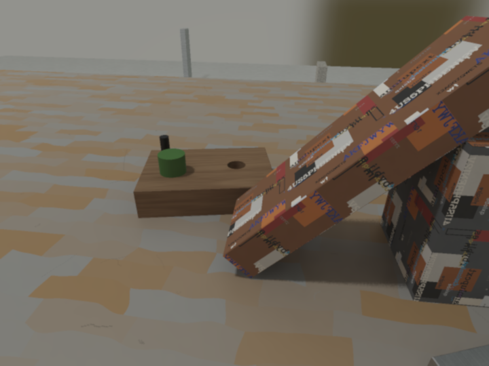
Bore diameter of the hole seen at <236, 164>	1.6 centimeters
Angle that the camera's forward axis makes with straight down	61 deg
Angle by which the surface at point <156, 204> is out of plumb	0 deg
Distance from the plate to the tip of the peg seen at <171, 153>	1.6 centimeters
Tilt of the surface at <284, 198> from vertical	45 deg
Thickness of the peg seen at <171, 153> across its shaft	2.2 centimeters
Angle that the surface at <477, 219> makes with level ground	90 deg
